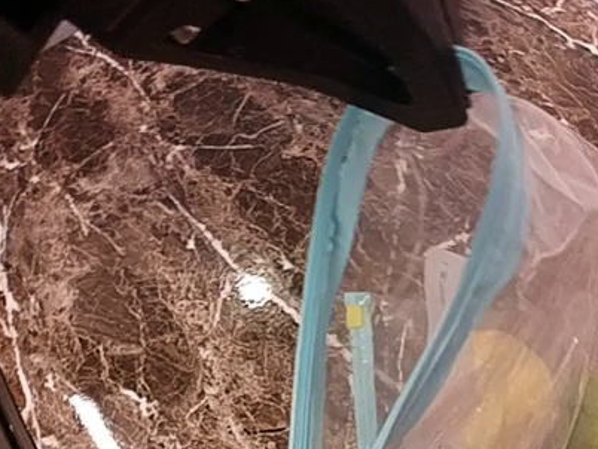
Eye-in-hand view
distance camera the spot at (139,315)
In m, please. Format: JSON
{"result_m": 0.337}
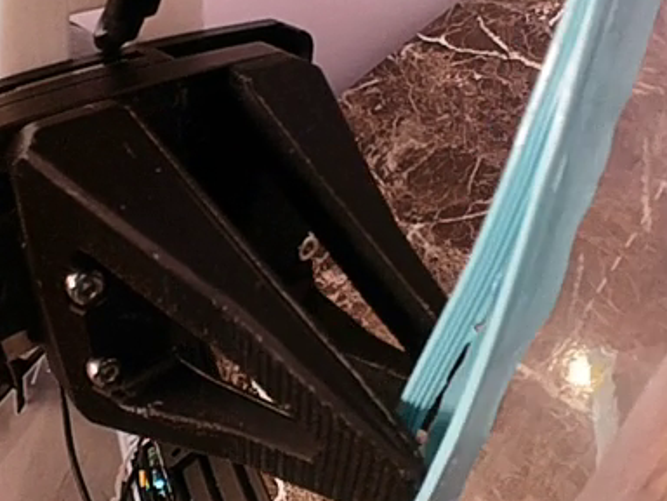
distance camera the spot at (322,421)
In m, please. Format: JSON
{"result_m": 0.082}
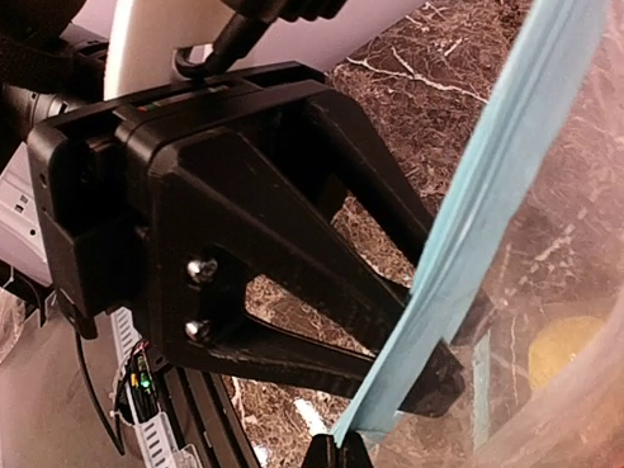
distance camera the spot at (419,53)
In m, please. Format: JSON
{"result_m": 0.539}
